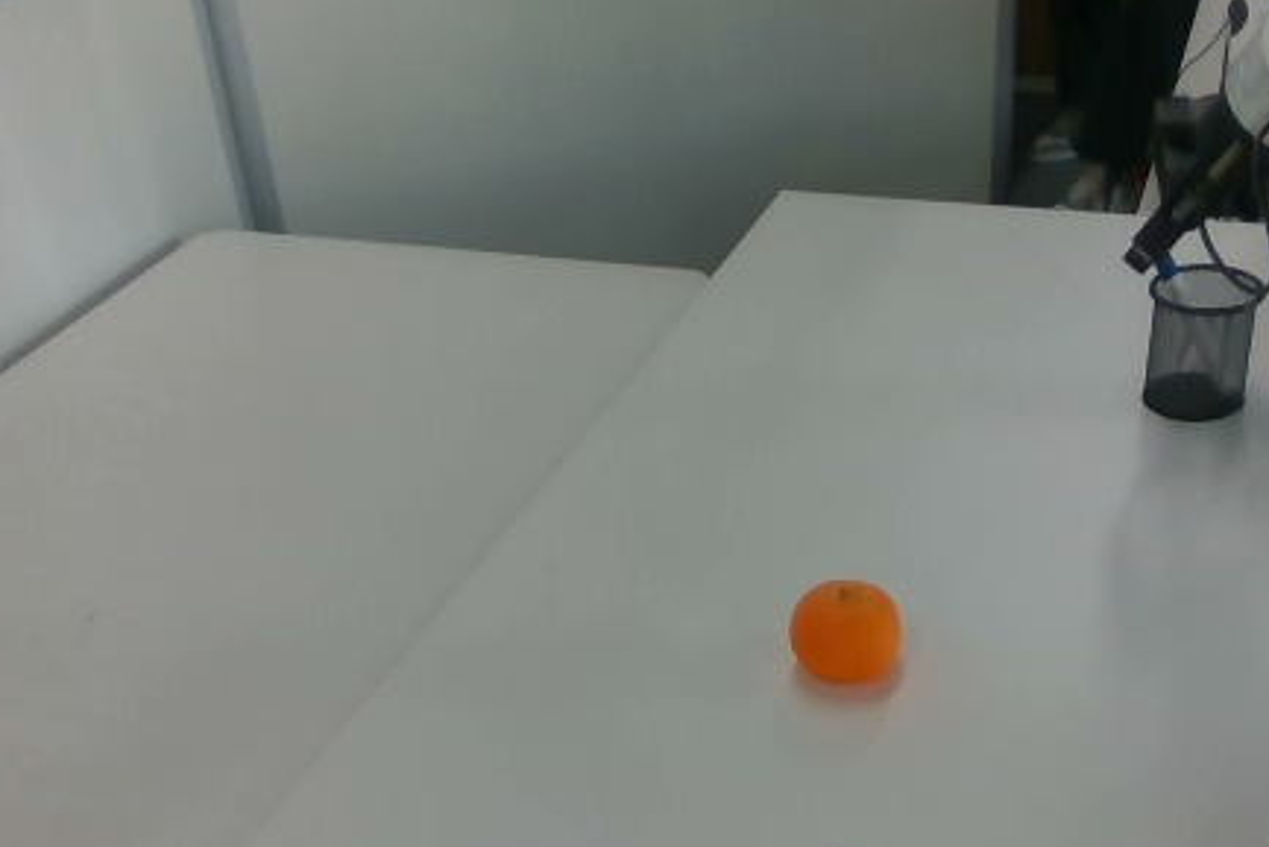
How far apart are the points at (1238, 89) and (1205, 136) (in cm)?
5.4
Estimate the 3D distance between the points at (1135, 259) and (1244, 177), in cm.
12.6
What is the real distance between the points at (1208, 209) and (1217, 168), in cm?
5.1
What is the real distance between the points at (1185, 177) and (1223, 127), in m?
0.069
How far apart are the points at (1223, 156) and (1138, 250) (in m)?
0.119
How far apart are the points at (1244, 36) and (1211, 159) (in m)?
0.087
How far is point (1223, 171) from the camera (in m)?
1.298
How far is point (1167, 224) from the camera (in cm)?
132.6
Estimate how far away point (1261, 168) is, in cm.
128.3
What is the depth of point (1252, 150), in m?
1.271
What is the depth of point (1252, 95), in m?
1.234
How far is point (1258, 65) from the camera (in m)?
1.222
